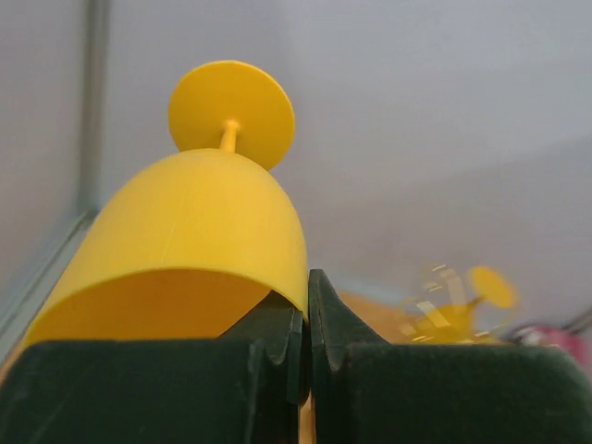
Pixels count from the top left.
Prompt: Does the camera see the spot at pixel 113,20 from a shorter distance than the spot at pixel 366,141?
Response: yep

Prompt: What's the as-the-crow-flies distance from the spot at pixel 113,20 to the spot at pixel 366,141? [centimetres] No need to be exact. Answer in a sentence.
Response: The distance of the spot at pixel 113,20 from the spot at pixel 366,141 is about 45 centimeters.

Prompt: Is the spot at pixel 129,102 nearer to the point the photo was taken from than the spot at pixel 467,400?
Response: nope

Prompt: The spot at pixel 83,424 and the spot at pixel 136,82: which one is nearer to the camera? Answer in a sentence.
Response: Between the spot at pixel 83,424 and the spot at pixel 136,82, the one more in the foreground is the spot at pixel 83,424.

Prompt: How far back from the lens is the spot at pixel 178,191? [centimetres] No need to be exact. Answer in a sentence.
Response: Seen from the camera, the spot at pixel 178,191 lies at a depth of 12 centimeters.

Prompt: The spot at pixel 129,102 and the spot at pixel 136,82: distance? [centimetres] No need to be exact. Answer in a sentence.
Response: The real-world distance between the spot at pixel 129,102 and the spot at pixel 136,82 is approximately 4 centimeters.

